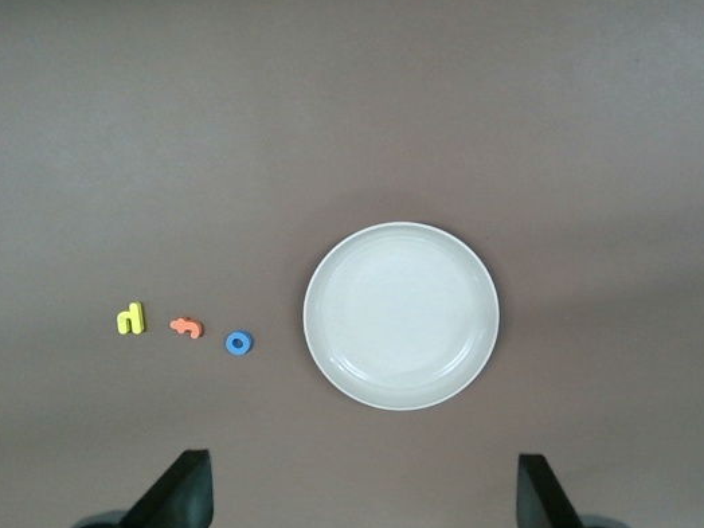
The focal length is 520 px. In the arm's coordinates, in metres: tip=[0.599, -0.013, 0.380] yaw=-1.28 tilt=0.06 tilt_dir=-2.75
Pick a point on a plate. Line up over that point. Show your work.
Plate: pixel (402, 301)
Going straight down, the gripper lands at: (387, 270)
Offset right in the image ≈ 0.015 m
Offset up in the image ≈ -0.034 m
Image right, in the arm's axes = (cos(yaw), sin(yaw)) = (cos(-1.28), sin(-1.28)) = (0.287, -0.958)
Image up, in the arm's axes = (-sin(yaw), cos(yaw)) = (0.958, 0.287)
Move = offset right × image right + offset up × image up = 0.015 × (0.287, -0.958) + (-0.034) × (0.958, 0.287) = (-0.028, -0.024) m
New position = tip + move = (0.599, -0.013) + (-0.028, -0.024) = (0.571, -0.037) m
Length of the move = √((-0.028)² + (-0.024)²) = 0.037 m
Lined up before the move (within 0.02 m)? 0.037 ≥ 0.02, so no
